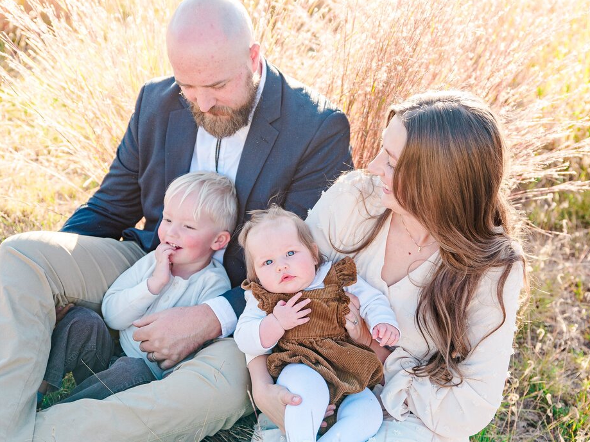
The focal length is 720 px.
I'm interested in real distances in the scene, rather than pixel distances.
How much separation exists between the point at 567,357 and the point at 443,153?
1.75m

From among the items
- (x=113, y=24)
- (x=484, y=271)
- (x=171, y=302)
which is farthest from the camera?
(x=113, y=24)

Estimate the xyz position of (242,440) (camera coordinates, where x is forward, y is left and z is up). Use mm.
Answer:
(2939, 213, -901)

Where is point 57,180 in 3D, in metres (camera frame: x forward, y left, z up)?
(4.53, 1.49, 0.25)

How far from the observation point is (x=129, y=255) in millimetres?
3258

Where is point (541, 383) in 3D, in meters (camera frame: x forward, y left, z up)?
(3.45, -1.19, -0.79)

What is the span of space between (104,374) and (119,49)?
1.97 m

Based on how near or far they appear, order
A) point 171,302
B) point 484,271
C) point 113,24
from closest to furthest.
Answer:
1. point 484,271
2. point 171,302
3. point 113,24

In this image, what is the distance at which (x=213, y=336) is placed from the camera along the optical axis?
9.44ft

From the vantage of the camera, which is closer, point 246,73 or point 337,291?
point 337,291

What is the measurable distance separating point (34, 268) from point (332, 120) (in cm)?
135

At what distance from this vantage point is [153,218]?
3374 mm

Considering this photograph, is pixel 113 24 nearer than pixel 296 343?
No

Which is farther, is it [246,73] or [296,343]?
[246,73]

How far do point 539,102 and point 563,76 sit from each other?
139cm

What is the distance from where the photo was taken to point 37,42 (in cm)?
378

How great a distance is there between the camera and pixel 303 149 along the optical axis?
10.2ft

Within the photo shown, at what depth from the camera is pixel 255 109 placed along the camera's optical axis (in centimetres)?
316

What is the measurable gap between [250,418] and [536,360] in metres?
1.51

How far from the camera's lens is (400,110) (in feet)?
8.32

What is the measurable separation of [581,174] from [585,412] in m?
2.01

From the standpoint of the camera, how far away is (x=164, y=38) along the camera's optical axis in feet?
12.8

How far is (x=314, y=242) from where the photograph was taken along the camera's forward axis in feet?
8.99
